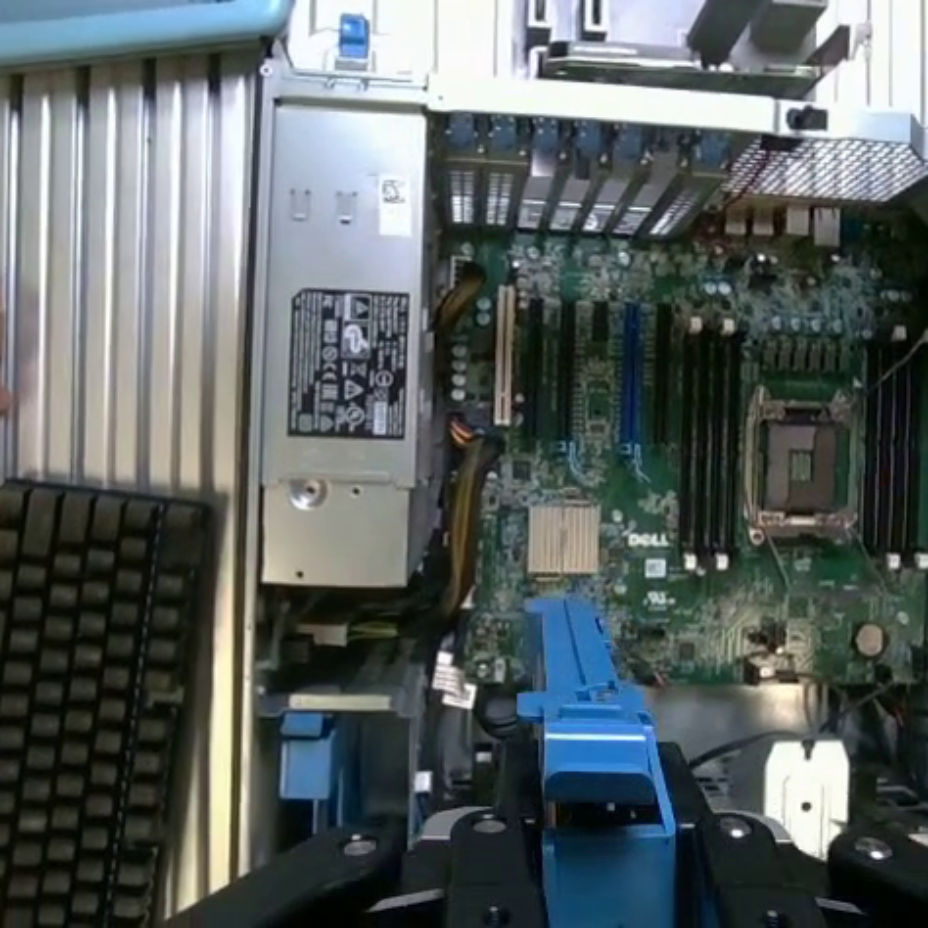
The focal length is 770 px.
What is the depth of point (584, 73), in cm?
44.3
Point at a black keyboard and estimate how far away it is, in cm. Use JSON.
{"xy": [94, 586], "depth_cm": 45.5}
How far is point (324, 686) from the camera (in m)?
0.367
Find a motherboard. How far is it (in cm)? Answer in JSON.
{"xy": [703, 400], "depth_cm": 49.8}
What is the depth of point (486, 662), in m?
0.488
